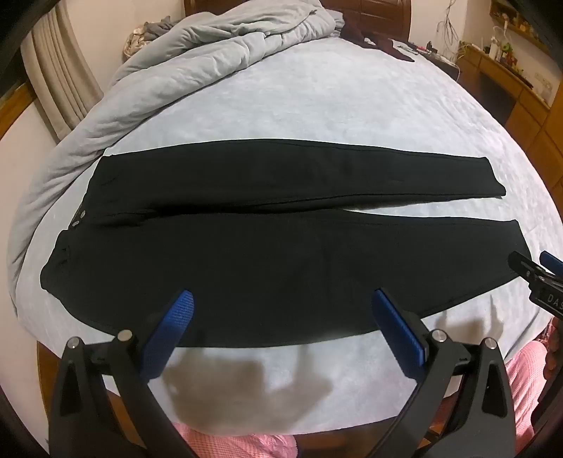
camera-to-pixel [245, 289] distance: 260mm.
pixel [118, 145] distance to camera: 458mm.
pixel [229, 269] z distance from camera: 270mm.
